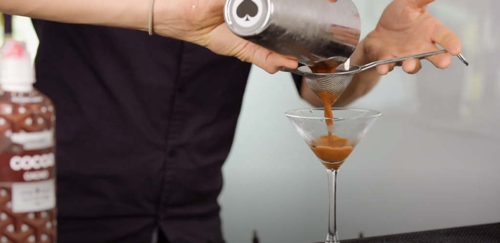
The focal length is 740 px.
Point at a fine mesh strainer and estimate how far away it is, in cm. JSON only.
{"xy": [347, 76], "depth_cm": 89.7}
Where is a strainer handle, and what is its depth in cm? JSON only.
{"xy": [408, 57], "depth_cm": 88.8}
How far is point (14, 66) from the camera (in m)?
0.687
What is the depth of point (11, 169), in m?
0.679
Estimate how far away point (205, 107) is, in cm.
108.9
